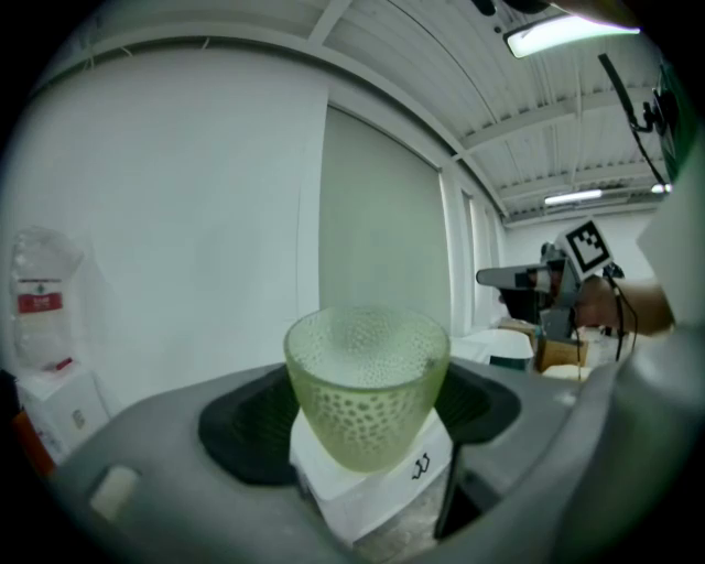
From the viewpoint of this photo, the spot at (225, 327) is 21.5 inches away.
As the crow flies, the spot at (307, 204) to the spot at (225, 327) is 25.7 inches.
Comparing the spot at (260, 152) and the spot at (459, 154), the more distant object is the spot at (459, 154).
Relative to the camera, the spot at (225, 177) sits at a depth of 20.9 inches.
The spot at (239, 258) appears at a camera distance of 23.0 inches.
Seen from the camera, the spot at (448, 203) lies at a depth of 67.6 inches.
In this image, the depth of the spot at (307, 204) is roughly 29.1 inches.
